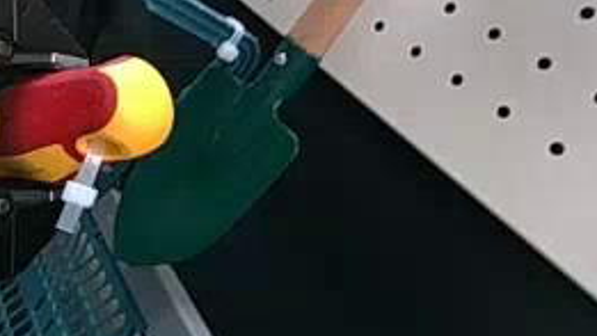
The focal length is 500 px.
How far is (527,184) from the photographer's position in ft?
0.761

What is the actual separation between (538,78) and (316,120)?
12.6 centimetres

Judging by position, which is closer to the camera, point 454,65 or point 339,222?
point 454,65

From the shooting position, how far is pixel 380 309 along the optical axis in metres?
0.269

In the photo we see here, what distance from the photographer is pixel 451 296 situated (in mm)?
251

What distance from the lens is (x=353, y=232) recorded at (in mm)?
284

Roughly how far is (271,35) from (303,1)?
0.034 meters

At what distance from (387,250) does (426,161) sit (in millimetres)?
52

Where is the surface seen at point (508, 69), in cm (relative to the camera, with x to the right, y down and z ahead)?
(10.3, -4.8, 24.2)

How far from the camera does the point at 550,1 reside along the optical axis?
0.774ft

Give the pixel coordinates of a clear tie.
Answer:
(78,193)

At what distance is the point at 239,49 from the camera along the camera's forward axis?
22.1cm

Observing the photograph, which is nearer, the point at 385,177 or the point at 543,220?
the point at 543,220

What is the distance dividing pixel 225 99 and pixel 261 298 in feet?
0.456

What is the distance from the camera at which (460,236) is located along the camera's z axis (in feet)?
0.826

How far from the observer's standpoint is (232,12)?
365 mm

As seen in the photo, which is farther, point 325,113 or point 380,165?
point 325,113

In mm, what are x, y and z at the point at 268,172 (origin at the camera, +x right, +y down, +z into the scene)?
(-13, 2, 212)
